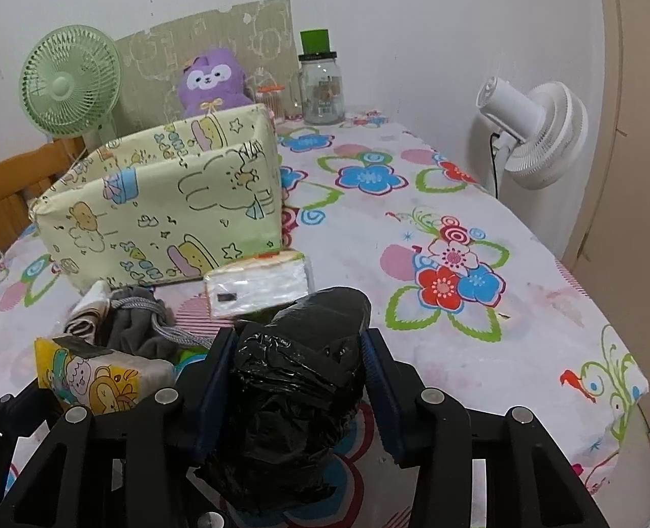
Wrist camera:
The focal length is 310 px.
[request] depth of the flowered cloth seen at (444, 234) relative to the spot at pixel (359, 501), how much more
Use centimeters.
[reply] The depth gap between the spot at pixel (359, 501) and the farther flowered cloth seen at (444, 234) is 14.4cm.
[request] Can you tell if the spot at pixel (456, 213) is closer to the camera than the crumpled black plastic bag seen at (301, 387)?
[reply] Nope.
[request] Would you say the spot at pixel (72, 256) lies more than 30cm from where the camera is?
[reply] Nope.
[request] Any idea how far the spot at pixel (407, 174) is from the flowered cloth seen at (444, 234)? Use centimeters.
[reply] The direct distance between the spot at pixel (407, 174) and the flowered cloth seen at (444, 234) works out to 12.6cm.
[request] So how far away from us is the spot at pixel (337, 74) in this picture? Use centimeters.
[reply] Seen from the camera, the spot at pixel (337, 74) lies at a depth of 49.9cm.
